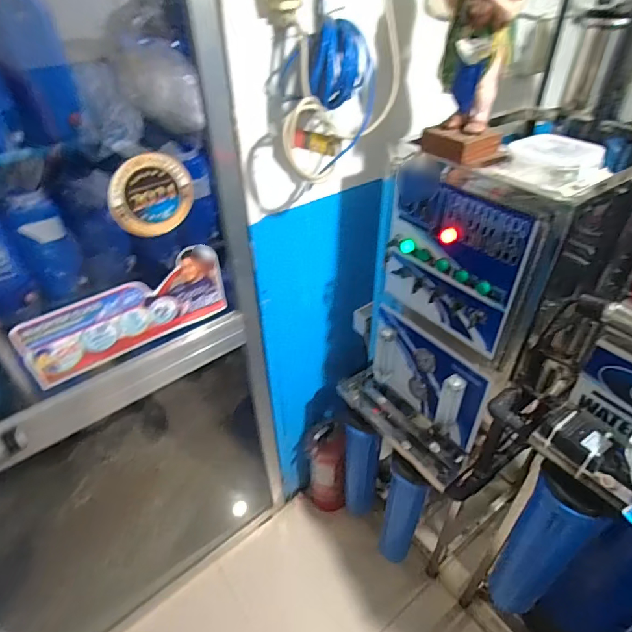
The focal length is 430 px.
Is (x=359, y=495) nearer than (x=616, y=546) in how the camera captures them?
No

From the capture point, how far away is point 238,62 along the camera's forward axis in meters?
0.745

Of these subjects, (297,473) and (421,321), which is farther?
(297,473)

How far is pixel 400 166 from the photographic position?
0.887 meters

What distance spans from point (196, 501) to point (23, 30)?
5.562 feet

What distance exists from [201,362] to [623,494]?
0.880 metres

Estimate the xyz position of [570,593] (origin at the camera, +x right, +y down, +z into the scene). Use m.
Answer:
(0.705, 0.768, 1.182)

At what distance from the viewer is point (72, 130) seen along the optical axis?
1.353 meters

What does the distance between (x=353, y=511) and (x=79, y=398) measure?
3.390 feet

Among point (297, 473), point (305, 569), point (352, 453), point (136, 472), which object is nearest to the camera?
point (352, 453)

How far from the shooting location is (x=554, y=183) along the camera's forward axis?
29.19 inches

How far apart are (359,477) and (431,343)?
1.899 feet

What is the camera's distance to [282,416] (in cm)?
137.2

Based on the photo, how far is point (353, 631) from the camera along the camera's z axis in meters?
1.320

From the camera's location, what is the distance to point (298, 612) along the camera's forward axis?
136.7 cm

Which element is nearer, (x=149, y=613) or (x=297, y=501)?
(x=149, y=613)

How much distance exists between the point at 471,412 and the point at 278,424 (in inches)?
24.57

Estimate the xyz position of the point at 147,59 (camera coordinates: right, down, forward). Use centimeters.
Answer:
(-59.0, -89.7, 149.2)

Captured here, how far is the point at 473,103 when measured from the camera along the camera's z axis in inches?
30.31

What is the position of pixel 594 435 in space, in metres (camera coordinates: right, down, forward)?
(0.452, 0.194, 0.695)

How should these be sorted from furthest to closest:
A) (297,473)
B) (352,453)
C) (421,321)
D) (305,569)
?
(297,473) > (305,569) > (352,453) > (421,321)

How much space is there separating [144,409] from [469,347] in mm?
1556

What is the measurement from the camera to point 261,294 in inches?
41.33
